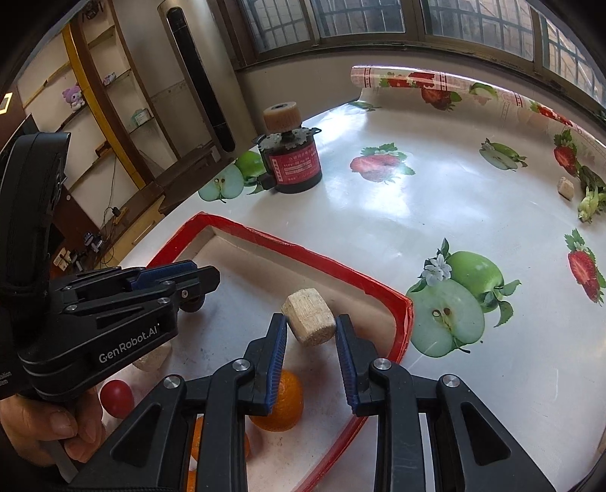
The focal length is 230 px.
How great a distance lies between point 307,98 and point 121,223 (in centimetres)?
158.3

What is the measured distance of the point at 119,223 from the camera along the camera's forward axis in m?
1.285

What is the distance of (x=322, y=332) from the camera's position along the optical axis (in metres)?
0.116

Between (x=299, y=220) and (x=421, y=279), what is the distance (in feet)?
0.390

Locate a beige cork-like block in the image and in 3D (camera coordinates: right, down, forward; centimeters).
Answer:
[309,322], at (0.0, 3.1, 11.4)

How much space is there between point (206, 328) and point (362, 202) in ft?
0.565

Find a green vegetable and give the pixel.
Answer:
[589,193]

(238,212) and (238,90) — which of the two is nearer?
(238,212)

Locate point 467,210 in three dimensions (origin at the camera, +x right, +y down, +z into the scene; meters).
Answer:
(0.145, -0.046, 0.176)

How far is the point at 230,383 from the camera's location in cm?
6.5

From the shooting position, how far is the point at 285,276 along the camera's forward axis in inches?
6.80

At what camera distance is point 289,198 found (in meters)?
0.237

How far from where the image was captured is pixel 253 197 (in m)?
0.250

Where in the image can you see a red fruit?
(116, 392)

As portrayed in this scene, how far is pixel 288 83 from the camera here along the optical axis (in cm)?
127.0

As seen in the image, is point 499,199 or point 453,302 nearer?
point 453,302

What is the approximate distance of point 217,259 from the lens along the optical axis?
20.1cm

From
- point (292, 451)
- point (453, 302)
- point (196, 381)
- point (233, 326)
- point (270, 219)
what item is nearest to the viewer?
point (196, 381)

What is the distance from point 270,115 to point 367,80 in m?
0.233

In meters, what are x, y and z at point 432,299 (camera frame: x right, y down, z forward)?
(0.083, 0.026, 0.139)
